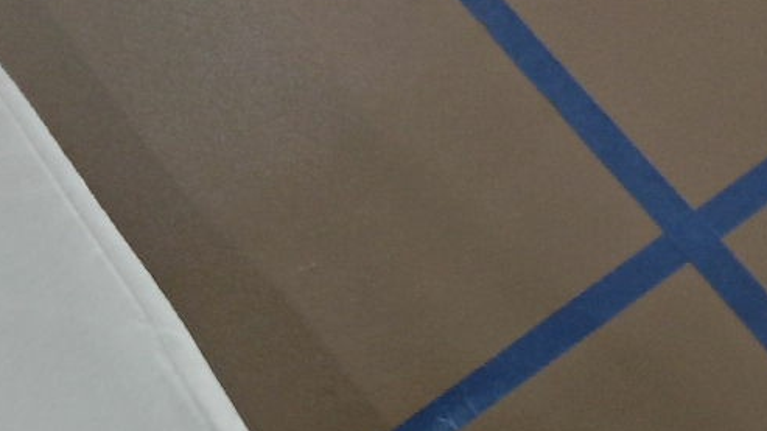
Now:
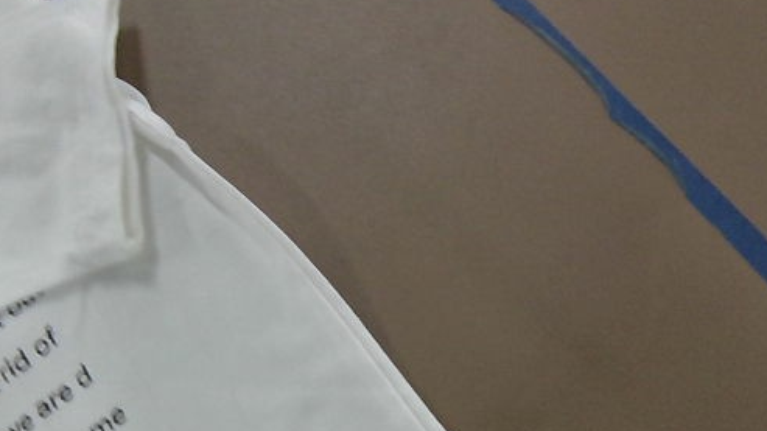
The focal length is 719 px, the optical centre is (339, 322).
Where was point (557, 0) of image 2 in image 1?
out of view
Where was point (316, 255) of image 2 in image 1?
[20, 47]
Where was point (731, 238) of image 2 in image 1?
[494, 30]
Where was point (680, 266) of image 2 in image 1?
[436, 61]
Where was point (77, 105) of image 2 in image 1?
out of view
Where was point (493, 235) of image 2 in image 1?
[229, 25]
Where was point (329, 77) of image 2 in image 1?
out of view
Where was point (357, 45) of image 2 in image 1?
out of view
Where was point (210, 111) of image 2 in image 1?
out of view
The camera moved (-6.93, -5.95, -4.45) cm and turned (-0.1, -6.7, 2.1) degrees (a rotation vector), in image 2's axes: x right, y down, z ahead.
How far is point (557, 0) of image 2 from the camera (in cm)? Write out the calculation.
Same point in image 1: out of view, so can't triangulate
Estimated depth ≈ 28.3 cm
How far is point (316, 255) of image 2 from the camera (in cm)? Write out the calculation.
Same point in image 1: (20, 47)
Lens distortion: small
Corrected for the turn = (20, 47) rotated by (0.1, 6.7, -2.1) degrees = (107, 67)
Disparity in x = 107 - 316 = -209 px
Pixels from centre = 107 - 339 = -232 px
Depth = (focal length · move right - pixels from centre · move ahead) / disparity = (719 · (-6.93) - (-232) · (-4.45)) / (-209) = (-4982.67 - 1032.4) / (-209) = -6015.07 / (-209) = 28.8 cm
